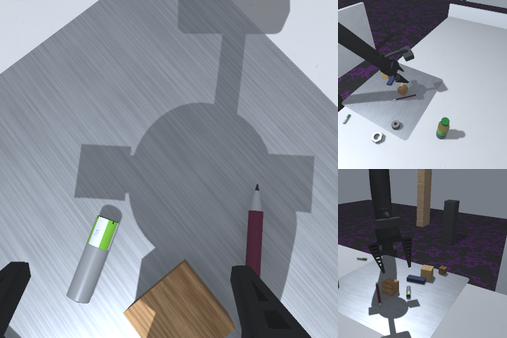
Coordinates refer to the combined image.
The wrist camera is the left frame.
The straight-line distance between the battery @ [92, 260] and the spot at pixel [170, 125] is 9.8 cm.
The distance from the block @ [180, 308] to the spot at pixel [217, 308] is 1.8 cm.
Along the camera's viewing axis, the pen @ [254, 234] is 21.2 cm out.
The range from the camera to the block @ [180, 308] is 17.7 cm.
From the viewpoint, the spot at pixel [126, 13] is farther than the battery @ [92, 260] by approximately 4.7 cm.
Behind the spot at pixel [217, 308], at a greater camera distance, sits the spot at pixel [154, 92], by 6.6 cm.
